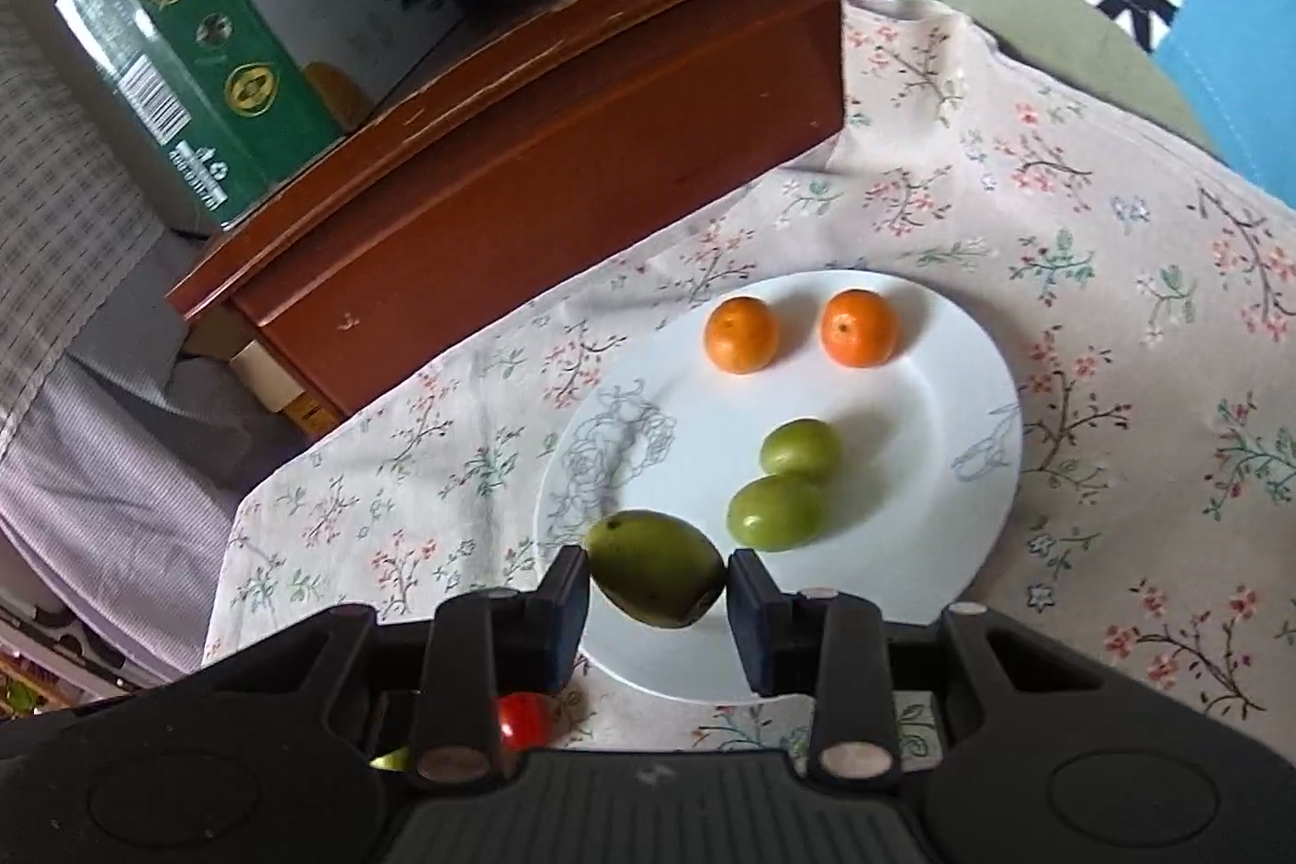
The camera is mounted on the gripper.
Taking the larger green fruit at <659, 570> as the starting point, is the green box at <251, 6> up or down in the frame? Up
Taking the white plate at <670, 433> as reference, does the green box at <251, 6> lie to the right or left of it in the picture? Left
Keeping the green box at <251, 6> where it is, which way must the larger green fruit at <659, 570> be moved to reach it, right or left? Left
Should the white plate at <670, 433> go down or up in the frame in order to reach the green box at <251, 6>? Up
